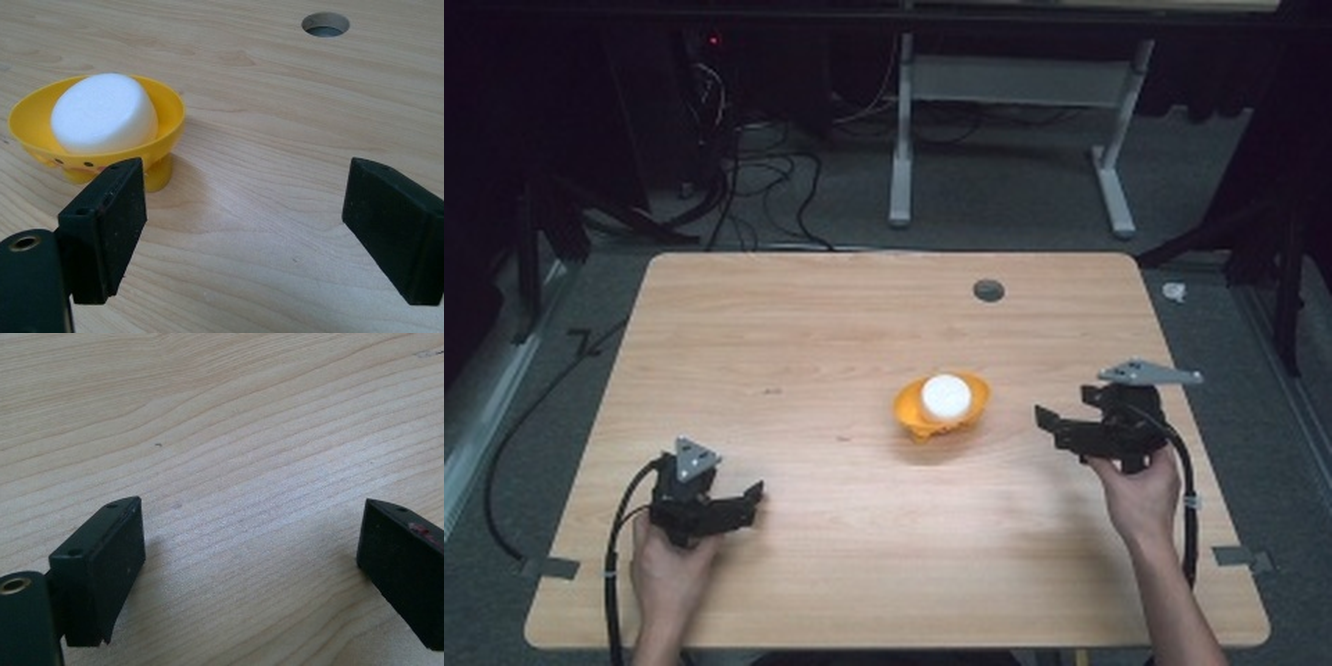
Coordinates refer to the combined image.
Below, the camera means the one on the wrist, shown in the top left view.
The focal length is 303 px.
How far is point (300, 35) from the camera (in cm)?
31.9
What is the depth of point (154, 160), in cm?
19.3
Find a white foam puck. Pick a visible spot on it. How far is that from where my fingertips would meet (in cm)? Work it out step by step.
Where the fingertips would meet: pixel (244, 184), depth ≈ 11.2 cm
White foam puck: pixel (102, 113), depth ≈ 18.5 cm
Ahead = object depth − fingertip depth = 18.5 − 11.2 = 7.3 cm
Right of the fingertips ≈ -8.2 cm
Down from the fingertips ≈ -3.9 cm
Distance = √(ahead² + right² + down²) = √(7.3² + (-8.2)² + (-3.9)²) = 11.7 cm
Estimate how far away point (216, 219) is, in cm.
20.6
